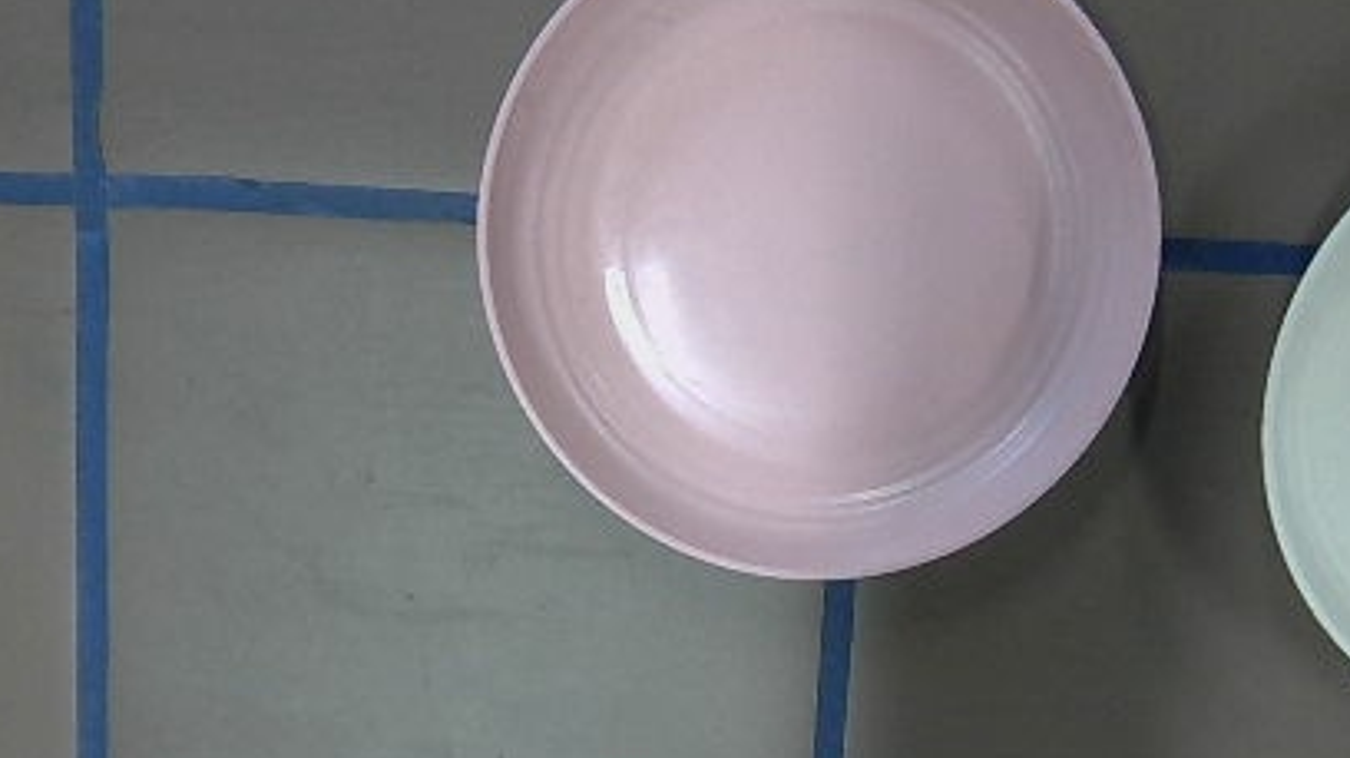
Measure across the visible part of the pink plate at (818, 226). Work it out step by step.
True size ≈ 20.7 cm
Edge pixels: (478, 235), (1163, 235)
Size in the image = 1163 − 478 = 685 px
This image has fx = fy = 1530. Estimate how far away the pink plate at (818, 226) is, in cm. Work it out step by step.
Distance = focal length × true size ÷ size in the image = 1530 × 20.7 ÷ 685 = 46.2 cm
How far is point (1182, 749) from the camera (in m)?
0.500
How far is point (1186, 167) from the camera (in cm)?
47.1
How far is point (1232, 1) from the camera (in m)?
0.463
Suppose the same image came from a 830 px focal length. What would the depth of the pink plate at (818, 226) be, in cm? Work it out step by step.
Distance = focal length × true size ÷ size in the image = 830 × 20.7 ÷ 685 = 25.1 cm
